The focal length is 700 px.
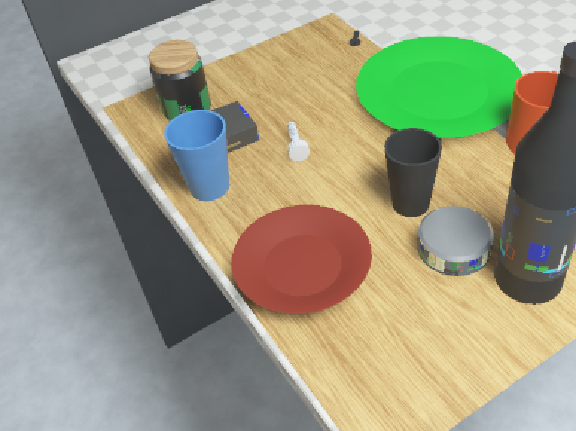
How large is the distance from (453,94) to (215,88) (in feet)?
1.181

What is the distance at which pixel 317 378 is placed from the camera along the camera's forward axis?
0.714 meters

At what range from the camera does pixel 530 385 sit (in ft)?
5.309

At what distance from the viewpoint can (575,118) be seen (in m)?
0.583

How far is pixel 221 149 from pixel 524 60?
0.512 metres

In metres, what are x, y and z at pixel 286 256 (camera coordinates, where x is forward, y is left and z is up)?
(0.823, 0.002, -0.048)

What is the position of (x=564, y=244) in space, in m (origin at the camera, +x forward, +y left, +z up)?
(0.676, -0.275, -0.029)

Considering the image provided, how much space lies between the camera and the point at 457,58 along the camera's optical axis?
1052 millimetres

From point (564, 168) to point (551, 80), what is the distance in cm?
32.3

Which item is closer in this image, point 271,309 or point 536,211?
point 536,211

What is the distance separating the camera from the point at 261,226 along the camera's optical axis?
2.762ft

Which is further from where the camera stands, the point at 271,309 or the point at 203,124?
the point at 203,124

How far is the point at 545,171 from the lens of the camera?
2.009 ft

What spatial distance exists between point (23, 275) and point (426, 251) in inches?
60.63

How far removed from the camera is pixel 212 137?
0.896 metres

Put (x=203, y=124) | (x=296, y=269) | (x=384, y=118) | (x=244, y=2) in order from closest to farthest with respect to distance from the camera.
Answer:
1. (x=296, y=269)
2. (x=203, y=124)
3. (x=384, y=118)
4. (x=244, y=2)

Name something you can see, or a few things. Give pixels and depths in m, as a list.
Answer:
- plate (301,259): 0.818 m
- can (454,241): 0.772 m
- bottle (551,186): 0.617 m
- cup (410,177): 0.790 m

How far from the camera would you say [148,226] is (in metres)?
1.505
